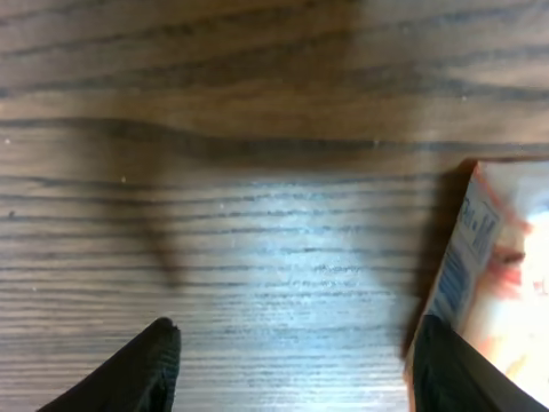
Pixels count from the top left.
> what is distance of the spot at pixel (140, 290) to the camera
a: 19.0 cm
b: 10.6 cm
b
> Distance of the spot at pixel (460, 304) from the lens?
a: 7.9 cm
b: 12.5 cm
a
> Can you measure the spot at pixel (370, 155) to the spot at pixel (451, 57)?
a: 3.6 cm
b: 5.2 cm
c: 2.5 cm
c
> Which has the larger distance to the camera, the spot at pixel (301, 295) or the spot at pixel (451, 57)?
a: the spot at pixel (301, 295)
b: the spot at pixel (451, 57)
a
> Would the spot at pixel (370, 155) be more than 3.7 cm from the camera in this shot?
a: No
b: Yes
b
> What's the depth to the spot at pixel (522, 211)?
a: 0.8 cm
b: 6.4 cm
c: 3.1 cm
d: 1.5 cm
b
